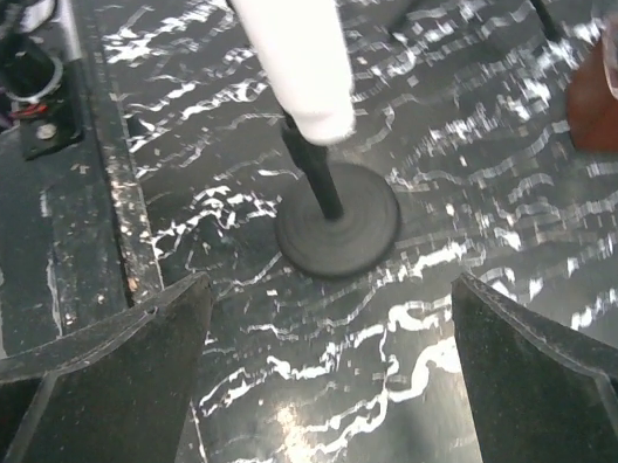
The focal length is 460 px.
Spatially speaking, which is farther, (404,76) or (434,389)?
(404,76)

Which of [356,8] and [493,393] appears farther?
[356,8]

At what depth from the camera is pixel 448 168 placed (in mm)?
399

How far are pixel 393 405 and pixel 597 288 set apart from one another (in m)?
0.177

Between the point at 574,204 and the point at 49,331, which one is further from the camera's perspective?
the point at 49,331

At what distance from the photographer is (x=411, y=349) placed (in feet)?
1.142

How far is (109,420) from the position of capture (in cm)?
8.6

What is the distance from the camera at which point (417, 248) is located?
0.377m

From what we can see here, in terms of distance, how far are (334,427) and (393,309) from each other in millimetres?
99

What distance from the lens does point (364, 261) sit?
0.379 metres

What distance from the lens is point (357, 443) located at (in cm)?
33.1

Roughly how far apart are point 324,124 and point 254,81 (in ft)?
1.082

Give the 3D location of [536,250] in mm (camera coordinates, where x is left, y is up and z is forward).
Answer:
(-181, -15, 355)

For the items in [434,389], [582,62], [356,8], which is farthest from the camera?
[356,8]

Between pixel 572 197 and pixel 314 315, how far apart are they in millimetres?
234

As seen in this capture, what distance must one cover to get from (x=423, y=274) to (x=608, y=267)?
5.54 inches

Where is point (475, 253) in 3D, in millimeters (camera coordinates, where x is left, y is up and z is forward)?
(-135, -17, 365)

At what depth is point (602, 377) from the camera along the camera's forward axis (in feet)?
0.215

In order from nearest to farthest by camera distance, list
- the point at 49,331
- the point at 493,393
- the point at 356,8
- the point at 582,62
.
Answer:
the point at 493,393 < the point at 582,62 < the point at 49,331 < the point at 356,8

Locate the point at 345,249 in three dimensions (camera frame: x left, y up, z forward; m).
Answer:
(-0.031, -0.015, 0.385)

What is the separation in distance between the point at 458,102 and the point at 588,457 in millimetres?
401

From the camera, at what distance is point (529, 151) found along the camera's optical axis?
1.276 ft

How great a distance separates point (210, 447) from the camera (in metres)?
0.353
